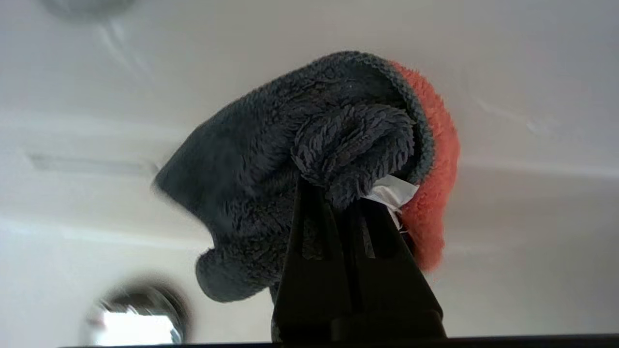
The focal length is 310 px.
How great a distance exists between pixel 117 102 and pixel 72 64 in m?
0.03

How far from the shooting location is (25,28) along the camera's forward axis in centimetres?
15.5

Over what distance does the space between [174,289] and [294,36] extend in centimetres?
20.6

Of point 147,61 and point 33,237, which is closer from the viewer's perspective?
point 147,61

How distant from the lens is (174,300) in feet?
0.78

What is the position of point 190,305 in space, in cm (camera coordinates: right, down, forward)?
(-9.3, 10.2, 24.1)

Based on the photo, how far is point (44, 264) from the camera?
9.60 inches

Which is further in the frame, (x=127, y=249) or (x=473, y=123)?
(x=127, y=249)

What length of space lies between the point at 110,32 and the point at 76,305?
0.21m

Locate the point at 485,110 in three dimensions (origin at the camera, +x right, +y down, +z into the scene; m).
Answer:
(0.091, -0.033, 0.160)

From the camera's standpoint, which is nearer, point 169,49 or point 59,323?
point 169,49

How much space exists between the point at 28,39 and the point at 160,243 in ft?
0.52

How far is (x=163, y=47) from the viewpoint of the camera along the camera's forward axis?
6.16 inches

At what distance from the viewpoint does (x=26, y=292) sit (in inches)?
9.38

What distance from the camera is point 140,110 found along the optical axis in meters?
0.15

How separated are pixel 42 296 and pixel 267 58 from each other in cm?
25.5

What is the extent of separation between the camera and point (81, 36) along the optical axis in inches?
6.10

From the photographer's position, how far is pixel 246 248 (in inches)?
5.47

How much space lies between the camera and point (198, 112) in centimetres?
14.9

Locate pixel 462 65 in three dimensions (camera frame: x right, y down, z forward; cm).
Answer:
(8.1, -5.9, 16.5)

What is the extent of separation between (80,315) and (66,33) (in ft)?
0.68
